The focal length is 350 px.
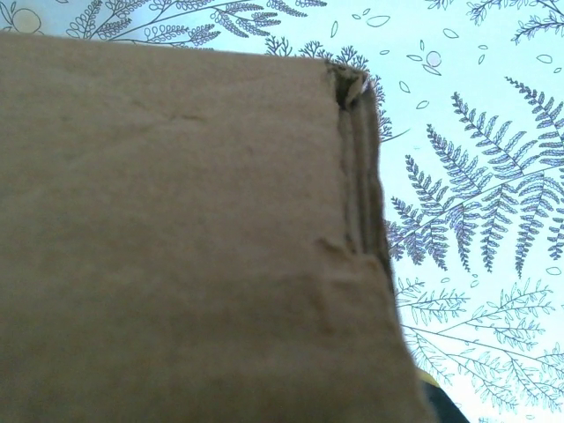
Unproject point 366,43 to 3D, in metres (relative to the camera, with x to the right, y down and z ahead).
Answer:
(0.037, -0.077, 0.156)

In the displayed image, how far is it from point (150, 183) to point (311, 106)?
8.2 cm

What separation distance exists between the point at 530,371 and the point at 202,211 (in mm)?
198

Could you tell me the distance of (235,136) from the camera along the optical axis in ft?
0.515

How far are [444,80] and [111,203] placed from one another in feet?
0.525

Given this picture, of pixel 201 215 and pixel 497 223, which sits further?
pixel 497 223

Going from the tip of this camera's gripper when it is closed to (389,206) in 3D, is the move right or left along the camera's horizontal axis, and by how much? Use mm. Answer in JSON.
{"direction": "right", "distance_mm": 50}

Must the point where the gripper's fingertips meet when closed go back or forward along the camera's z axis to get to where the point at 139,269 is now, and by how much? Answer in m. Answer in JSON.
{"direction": "forward", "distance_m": 0.034}

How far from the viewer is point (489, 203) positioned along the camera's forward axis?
0.571 ft

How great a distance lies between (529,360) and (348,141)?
157mm

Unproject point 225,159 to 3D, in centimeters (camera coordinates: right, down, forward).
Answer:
(-2.6, -2.3, 15.2)

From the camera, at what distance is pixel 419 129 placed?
0.164 meters

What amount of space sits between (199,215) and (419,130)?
110mm

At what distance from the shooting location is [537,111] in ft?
0.563

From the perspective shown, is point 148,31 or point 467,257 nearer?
point 148,31

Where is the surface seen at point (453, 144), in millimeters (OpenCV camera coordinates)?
(83, -32, 168)

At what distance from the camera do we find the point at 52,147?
0.146 m

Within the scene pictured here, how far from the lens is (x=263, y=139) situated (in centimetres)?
15.8

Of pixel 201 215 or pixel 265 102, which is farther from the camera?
pixel 265 102

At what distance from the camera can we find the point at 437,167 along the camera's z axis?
6.61 inches

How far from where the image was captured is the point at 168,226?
5.34 inches

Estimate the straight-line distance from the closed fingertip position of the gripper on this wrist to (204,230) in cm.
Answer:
6.1

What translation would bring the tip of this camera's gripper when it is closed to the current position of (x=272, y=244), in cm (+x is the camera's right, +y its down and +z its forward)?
(-0.6, -2.2, 4.6)

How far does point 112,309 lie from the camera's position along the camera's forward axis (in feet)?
0.395

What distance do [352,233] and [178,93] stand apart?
0.339ft
